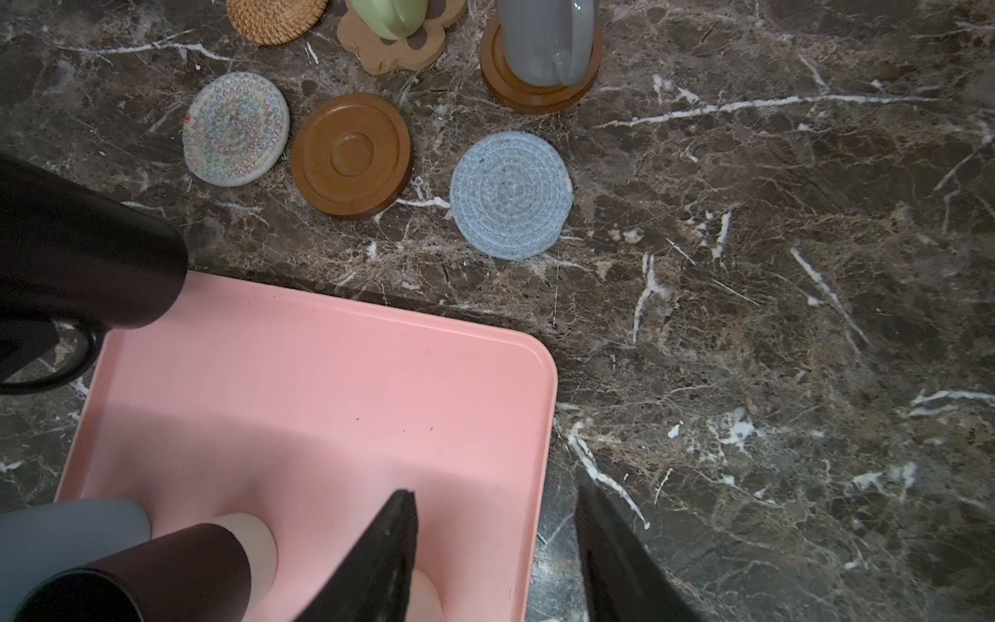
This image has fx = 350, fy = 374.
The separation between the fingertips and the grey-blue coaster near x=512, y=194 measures twenty-five centimetres.
